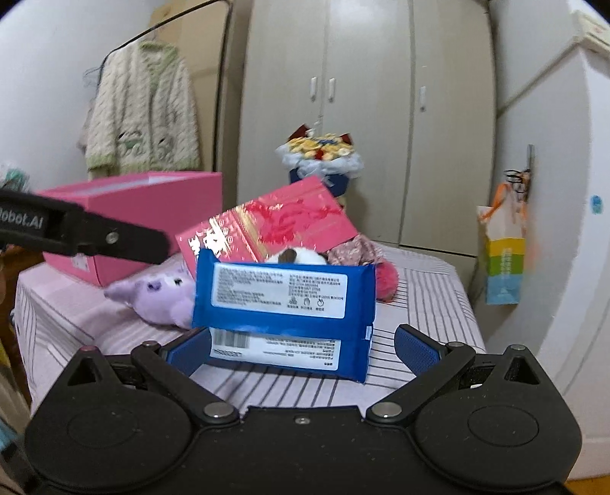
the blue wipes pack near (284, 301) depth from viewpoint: 18 centimetres.
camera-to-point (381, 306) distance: 30 centimetres.
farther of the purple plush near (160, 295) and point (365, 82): Point (365, 82).
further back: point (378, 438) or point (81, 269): Point (81, 269).
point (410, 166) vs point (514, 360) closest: Point (514, 360).
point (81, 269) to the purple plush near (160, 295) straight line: 16 centimetres.
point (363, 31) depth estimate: 83 centimetres.
